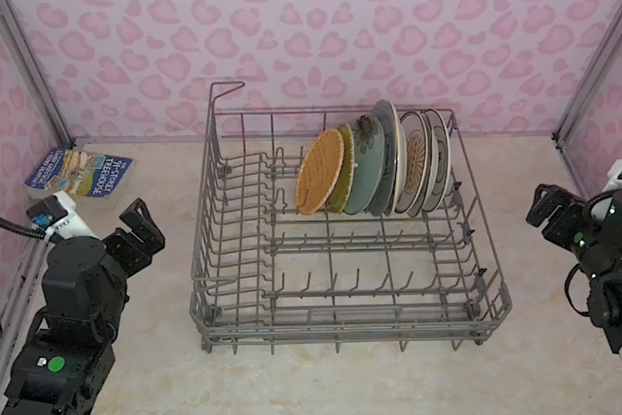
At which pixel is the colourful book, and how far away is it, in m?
(79, 174), 1.131 m
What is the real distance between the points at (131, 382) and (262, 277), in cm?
28.1
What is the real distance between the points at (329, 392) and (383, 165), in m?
0.39
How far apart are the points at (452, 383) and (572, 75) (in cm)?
72.2
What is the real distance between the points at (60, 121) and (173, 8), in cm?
40.4
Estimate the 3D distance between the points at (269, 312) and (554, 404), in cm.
48.5
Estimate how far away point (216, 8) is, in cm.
101.4
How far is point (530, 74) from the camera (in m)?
1.14
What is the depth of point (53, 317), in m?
0.53
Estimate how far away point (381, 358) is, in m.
0.90
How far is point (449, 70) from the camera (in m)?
1.13
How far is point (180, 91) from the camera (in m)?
1.17
